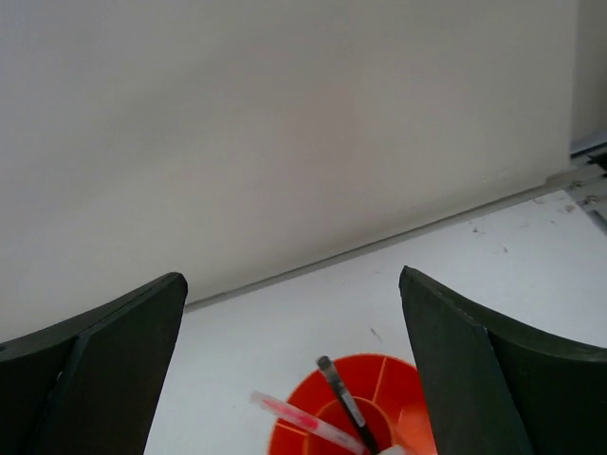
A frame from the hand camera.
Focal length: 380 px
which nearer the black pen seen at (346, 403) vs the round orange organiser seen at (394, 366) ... The black pen
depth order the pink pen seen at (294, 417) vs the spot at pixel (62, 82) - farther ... The spot at pixel (62, 82)
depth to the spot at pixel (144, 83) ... 36.0 cm
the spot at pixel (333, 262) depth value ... 52.5 cm
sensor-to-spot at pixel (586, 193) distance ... 43.5 cm
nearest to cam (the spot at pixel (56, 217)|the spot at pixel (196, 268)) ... The spot at pixel (56, 217)
